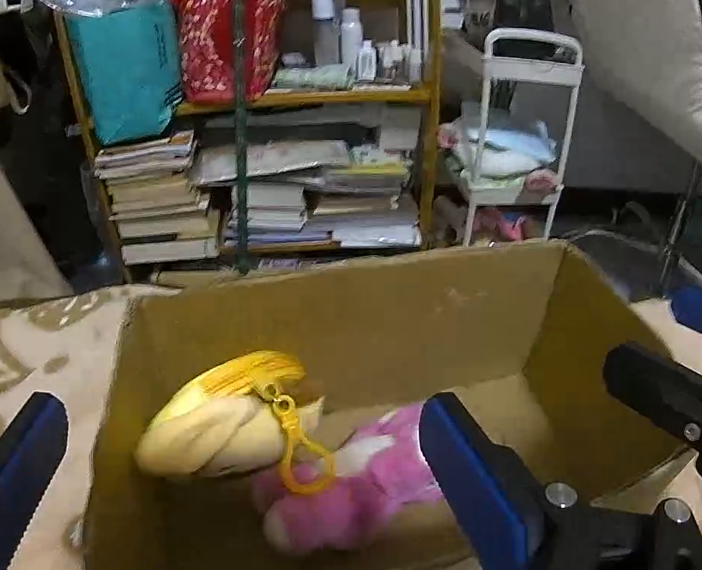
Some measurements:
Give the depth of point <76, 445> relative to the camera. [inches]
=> 9.7 in
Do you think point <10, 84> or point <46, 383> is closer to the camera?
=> point <46, 383>
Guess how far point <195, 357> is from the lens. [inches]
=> 9.1 in
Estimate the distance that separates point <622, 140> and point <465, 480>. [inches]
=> 57.6 in
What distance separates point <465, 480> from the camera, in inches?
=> 3.5 in
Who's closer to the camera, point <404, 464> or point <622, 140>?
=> point <404, 464>
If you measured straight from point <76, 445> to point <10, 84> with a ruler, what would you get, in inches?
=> 32.7 in
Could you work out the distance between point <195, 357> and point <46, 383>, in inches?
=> 6.0 in
